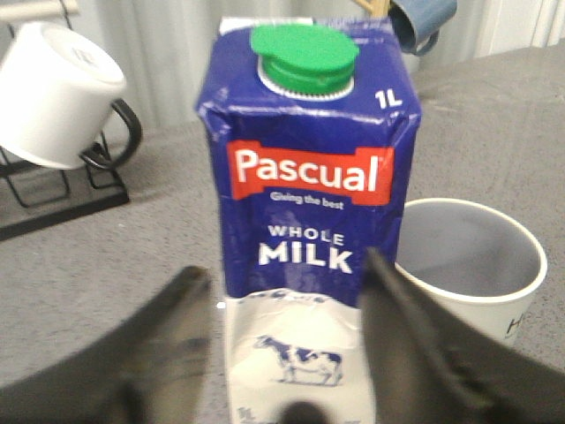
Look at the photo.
Prompt: So is pixel x=24, y=54 further from the camera than 70 centimetres, would you say?
A) Yes
B) No
Response: B) No

Prompt: please estimate depth for pixel x=387, y=329
A) 9.9 centimetres
B) 2.5 centimetres
C) 5.0 centimetres
Response: A) 9.9 centimetres

Prompt: Range to pixel x=282, y=41?
A) 13.6 centimetres
B) 22.3 centimetres
Response: A) 13.6 centimetres

Prompt: Which one's nearer, pixel x=552, y=119 or pixel x=196, y=172?
A) pixel x=196, y=172
B) pixel x=552, y=119
Response: A) pixel x=196, y=172

Prompt: Compute the depth of pixel x=516, y=257 in camera coordinates.
A) 3.4 centimetres
B) 12.0 centimetres
C) 22.6 centimetres
D) 6.4 centimetres
Response: C) 22.6 centimetres

